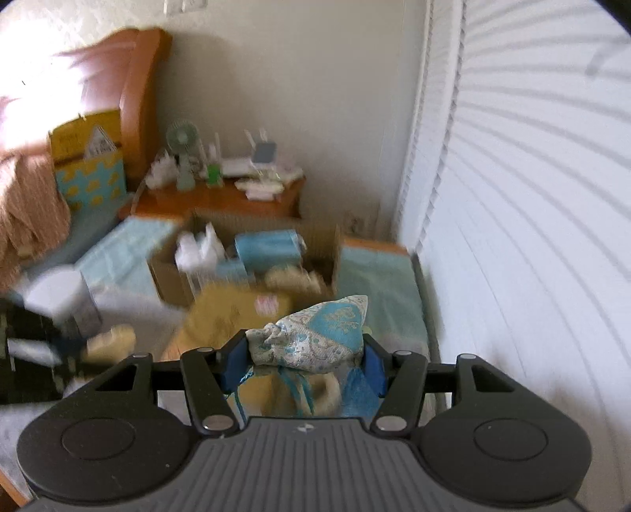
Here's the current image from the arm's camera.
Prompt: How far from the camera would you say the point at (x=269, y=295) is?
Response: Roughly 29.5cm

Prompt: Would you say the point at (x=471, y=338) is behind the point at (x=526, y=192), depth-wise, from the camera's view?
Response: Yes

Prompt: What is the direct line distance between the point at (x=436, y=229) and the point at (x=432, y=211)?
Response: Roughly 4.9cm

